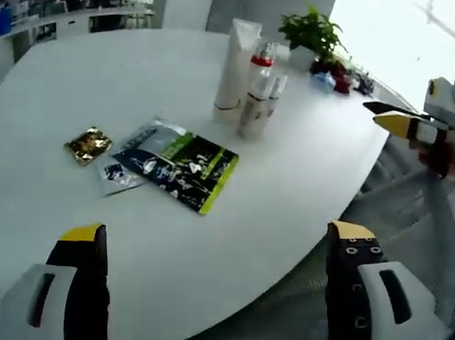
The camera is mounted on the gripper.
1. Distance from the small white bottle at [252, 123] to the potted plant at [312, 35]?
Looks like 762mm.
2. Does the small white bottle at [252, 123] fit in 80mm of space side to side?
Yes.
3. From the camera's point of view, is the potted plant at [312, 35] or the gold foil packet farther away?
Looks like the potted plant.
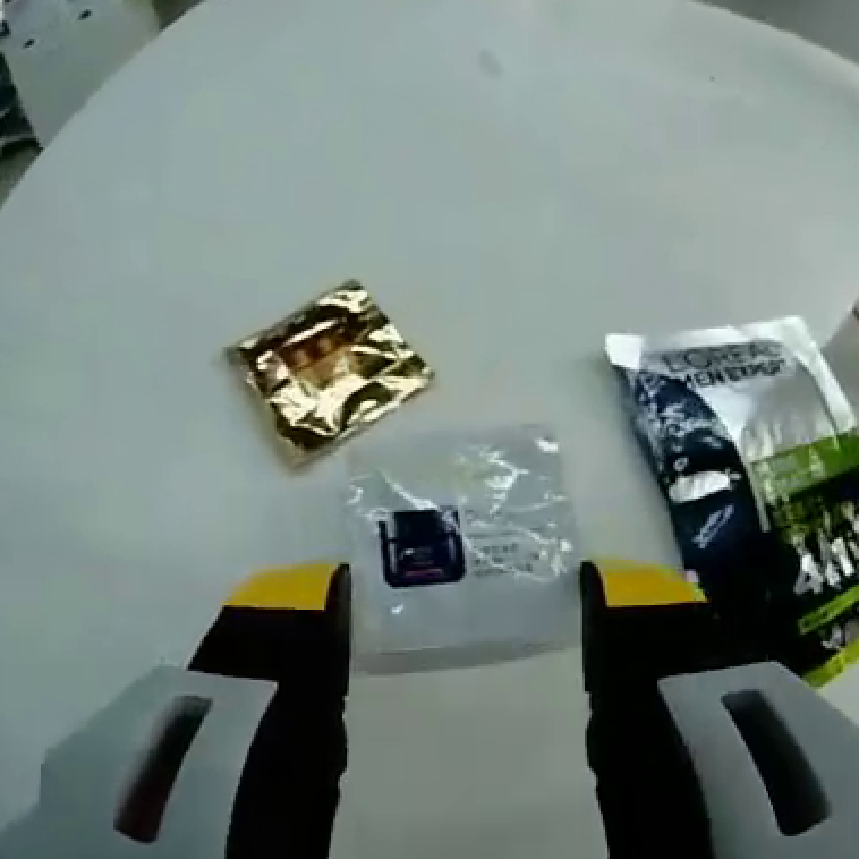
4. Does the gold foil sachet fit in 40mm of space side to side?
No.
